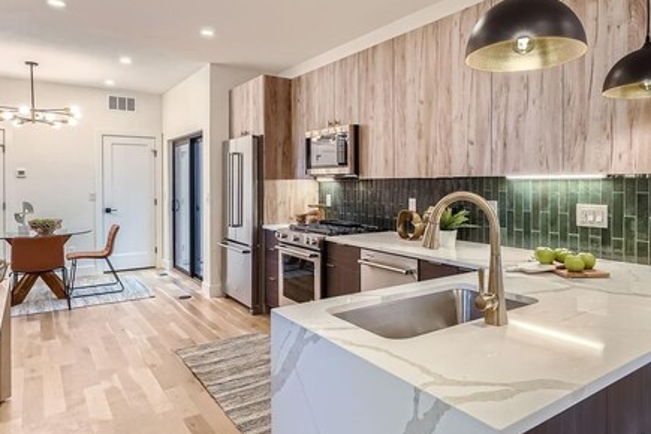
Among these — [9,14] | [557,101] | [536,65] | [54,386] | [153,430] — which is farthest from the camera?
[9,14]

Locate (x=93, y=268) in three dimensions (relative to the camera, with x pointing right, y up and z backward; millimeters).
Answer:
(-3334, -738, -7195)

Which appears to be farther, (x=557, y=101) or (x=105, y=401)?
(x=105, y=401)

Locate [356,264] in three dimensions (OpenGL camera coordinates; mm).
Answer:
(238, -335, -3329)

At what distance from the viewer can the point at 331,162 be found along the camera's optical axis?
4128 millimetres

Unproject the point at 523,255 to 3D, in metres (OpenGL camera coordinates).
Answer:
(1.18, -0.23, -2.65)

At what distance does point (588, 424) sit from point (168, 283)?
19.0 ft

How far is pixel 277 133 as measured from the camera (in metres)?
4.90

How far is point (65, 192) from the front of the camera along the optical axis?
22.8 feet

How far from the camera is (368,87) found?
3.75 metres

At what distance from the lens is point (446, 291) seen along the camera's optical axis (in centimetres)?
178

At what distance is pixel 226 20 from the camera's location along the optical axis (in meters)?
3.93

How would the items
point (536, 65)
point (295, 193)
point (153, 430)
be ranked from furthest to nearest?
point (295, 193) > point (153, 430) > point (536, 65)

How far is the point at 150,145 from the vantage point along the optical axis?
24.4 feet

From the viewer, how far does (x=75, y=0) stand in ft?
11.9

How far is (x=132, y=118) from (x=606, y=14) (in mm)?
6765

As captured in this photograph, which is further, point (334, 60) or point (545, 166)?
point (334, 60)

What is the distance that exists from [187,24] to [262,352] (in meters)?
2.83

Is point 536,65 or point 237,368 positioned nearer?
point 536,65

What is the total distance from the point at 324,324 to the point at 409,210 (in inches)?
95.2

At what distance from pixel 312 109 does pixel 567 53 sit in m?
3.24

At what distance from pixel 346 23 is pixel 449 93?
1413 mm

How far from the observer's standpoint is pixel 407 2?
3.39 meters
